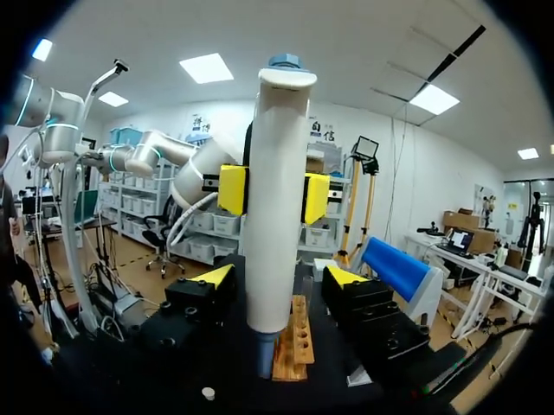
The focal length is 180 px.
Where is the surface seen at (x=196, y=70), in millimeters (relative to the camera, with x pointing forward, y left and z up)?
(1756, 1119, 1747)

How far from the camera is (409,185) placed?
7.891 ft

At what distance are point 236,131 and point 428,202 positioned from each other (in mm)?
3403

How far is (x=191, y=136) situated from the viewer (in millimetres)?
2730

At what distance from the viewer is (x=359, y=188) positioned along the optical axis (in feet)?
8.054

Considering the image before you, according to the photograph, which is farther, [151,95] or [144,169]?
[151,95]

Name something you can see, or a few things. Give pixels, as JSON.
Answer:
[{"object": "pipette", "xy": [275, 208]}]

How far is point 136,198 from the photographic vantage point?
232.6cm

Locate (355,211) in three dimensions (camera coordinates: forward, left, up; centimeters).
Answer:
(245.5, -106.6, -13.0)

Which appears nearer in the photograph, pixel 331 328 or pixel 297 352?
pixel 297 352

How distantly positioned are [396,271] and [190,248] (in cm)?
246.0

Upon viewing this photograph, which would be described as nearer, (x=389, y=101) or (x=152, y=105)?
(x=389, y=101)

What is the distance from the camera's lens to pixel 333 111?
2.497 meters

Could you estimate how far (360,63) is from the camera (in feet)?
4.638

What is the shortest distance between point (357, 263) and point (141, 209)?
3.073 metres

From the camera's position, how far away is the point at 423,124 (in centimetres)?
224.3

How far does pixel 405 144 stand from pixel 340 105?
126.6 cm

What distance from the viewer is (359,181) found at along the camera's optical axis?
8.055 ft
